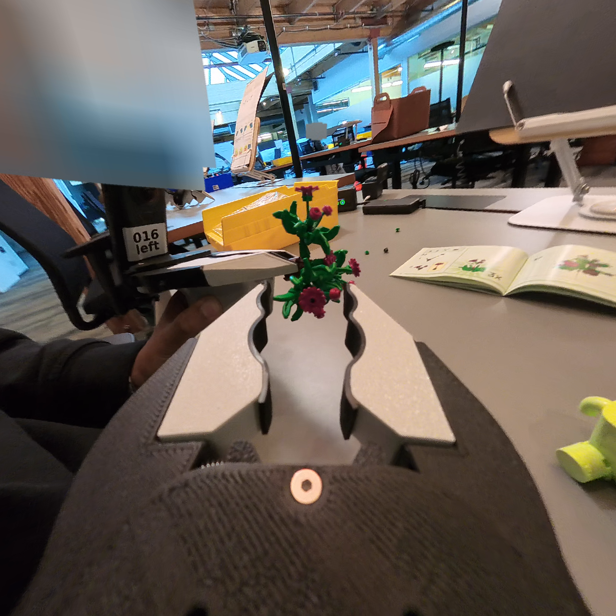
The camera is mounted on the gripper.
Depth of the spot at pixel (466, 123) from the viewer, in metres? I'd estimate 0.463 metres.
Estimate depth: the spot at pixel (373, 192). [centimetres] 79.3 centimetres or so.
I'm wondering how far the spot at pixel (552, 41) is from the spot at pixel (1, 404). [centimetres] It's about 76.1 centimetres.
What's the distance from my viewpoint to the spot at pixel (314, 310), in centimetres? 14.6 centimetres, roughly.
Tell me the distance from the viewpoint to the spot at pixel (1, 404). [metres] The spot at pixel (1, 404) sits about 0.234 metres away.
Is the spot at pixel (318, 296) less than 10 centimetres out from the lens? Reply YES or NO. NO
